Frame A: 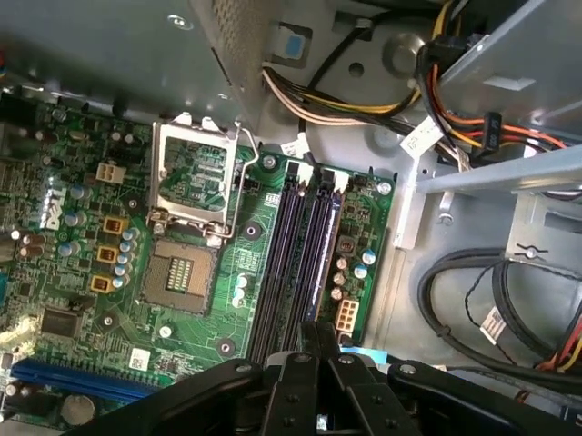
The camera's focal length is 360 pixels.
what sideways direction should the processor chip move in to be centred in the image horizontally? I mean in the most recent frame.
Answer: right
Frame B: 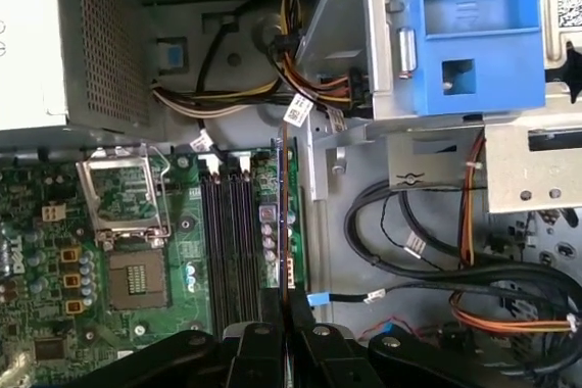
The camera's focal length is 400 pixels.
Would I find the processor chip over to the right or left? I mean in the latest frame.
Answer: left
